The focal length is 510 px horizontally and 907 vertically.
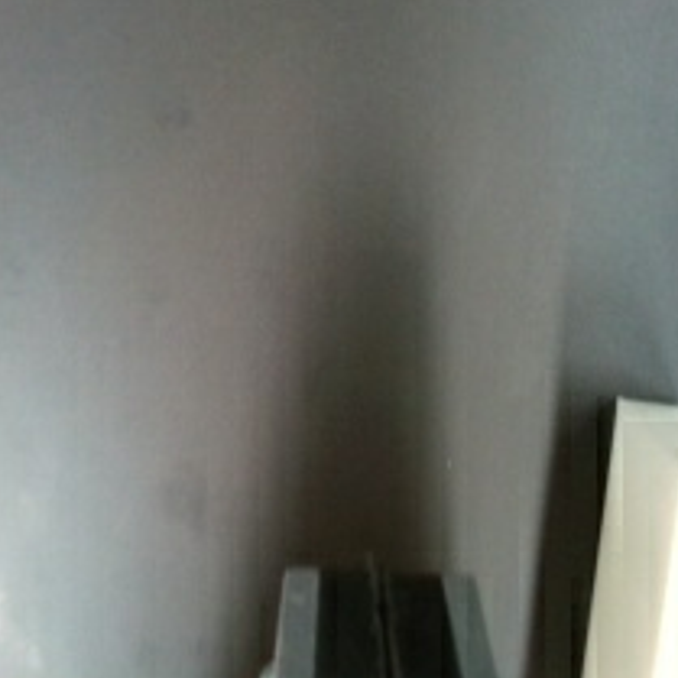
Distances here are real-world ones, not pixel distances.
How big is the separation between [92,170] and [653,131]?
151 millimetres

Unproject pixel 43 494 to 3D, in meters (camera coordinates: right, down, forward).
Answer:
(-0.085, 0.025, 0.148)

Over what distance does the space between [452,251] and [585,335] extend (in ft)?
0.14

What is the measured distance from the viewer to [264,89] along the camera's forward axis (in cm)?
13.5

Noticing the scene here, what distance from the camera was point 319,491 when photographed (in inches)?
5.94

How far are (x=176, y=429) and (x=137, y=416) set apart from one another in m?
0.01

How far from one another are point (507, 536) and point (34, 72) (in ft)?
0.49

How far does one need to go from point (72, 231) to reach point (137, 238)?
0.02 metres

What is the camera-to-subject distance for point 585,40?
13.6 centimetres

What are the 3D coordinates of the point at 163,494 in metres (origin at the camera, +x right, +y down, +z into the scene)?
(-0.051, 0.025, 0.149)

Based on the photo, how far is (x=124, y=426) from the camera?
0.15m

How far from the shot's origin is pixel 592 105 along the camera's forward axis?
138 millimetres

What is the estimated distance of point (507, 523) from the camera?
15.5 cm

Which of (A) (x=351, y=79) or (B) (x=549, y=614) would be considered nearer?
(A) (x=351, y=79)

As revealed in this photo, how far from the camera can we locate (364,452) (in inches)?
5.90

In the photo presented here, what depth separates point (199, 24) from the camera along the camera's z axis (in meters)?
0.13

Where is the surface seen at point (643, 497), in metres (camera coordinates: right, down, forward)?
(0.081, 0.024, 0.136)

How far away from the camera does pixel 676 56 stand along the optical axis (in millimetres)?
137
